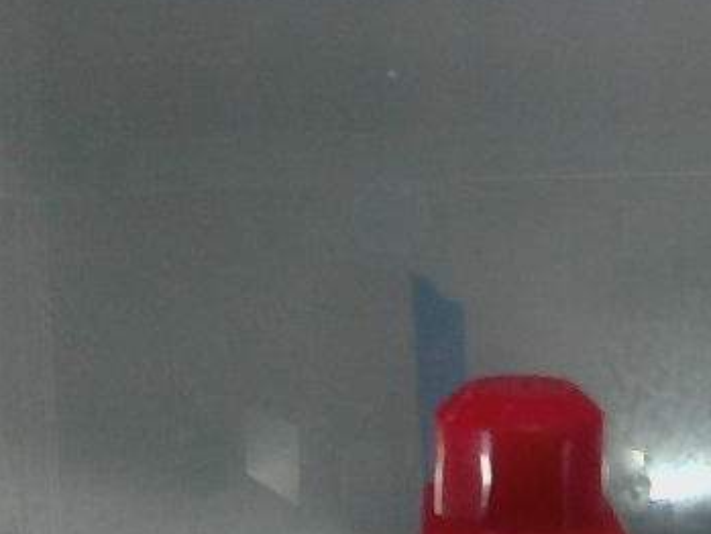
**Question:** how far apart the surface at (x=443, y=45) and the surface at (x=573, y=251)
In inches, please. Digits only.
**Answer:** 1.8

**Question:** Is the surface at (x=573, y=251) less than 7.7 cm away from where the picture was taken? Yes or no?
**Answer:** No.

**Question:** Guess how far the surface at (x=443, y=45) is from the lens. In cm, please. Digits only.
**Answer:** 17.9

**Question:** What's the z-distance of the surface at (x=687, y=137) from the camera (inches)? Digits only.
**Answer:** 7.0

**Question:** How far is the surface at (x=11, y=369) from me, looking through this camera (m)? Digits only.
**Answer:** 0.189

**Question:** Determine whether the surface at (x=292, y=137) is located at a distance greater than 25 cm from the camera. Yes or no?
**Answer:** No.

